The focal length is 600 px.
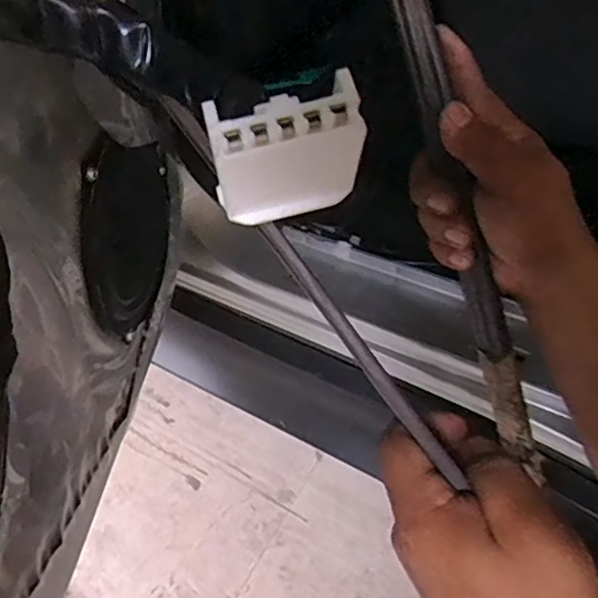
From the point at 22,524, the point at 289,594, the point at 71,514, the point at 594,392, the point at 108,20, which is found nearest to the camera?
the point at 108,20

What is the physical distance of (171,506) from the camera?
3.078 feet

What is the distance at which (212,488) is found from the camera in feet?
3.166

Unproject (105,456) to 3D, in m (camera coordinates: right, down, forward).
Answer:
(-0.133, 0.108, 0.410)

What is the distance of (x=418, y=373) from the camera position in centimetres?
58.0

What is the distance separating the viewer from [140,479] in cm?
96.5

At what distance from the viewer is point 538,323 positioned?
398 mm

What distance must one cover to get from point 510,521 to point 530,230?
0.163 m

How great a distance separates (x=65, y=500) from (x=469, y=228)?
0.291 metres

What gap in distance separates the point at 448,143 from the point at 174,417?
80.9 cm

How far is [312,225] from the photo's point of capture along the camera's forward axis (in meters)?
0.661

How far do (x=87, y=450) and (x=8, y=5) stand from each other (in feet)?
0.999

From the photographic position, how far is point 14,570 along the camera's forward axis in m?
0.305

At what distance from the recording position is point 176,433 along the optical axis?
1027mm

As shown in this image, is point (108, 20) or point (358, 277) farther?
point (358, 277)

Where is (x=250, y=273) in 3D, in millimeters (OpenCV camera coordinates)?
(-52, -27, 633)

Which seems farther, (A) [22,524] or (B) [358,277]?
(B) [358,277]

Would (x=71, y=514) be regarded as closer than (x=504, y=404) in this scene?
Yes

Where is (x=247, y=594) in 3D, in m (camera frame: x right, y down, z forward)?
(-0.074, 0.406, 0.859)

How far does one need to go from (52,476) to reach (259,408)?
1.102ft

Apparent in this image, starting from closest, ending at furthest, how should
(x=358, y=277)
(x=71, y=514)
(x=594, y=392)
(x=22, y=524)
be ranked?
1. (x=22, y=524)
2. (x=71, y=514)
3. (x=594, y=392)
4. (x=358, y=277)

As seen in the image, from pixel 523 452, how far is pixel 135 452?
2.361 ft

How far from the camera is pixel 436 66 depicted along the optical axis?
1.170 ft
